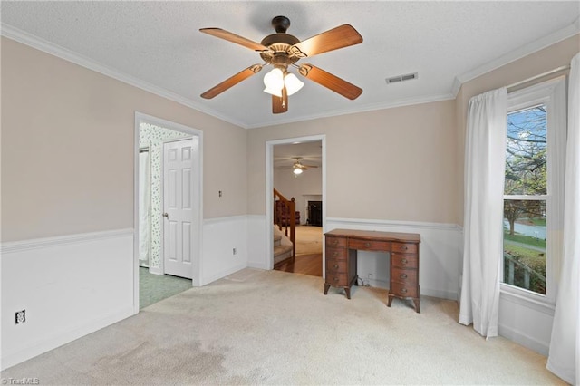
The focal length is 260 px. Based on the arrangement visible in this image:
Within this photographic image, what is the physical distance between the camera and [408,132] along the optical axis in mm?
3451

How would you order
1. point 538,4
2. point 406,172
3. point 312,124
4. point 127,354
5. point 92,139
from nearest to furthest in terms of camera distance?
point 538,4 → point 127,354 → point 92,139 → point 406,172 → point 312,124

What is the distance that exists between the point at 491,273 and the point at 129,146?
376cm

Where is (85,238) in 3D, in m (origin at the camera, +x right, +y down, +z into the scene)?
(-1.89, 0.42, 2.40)

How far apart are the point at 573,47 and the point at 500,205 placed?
125cm

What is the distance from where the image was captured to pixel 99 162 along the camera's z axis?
2525mm

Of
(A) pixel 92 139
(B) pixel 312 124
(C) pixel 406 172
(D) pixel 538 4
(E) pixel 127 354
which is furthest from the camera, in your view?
(B) pixel 312 124

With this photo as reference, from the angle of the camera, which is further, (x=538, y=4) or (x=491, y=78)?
(x=491, y=78)

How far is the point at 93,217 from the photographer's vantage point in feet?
8.12

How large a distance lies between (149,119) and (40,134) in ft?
3.38

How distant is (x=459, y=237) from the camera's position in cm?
312

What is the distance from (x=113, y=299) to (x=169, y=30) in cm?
253

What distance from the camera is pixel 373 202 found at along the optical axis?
3666 mm

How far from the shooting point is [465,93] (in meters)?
2.76

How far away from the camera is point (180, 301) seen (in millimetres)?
3139

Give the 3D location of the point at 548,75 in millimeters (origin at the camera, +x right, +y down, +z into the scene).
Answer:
(2043, -927, 2053)

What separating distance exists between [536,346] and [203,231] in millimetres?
3664

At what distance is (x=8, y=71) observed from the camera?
196 cm

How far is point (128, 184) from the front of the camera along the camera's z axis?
109 inches

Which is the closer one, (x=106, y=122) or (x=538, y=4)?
(x=538, y=4)

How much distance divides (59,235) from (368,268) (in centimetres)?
351

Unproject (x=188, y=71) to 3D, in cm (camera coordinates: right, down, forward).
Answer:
(-103, -123, 263)
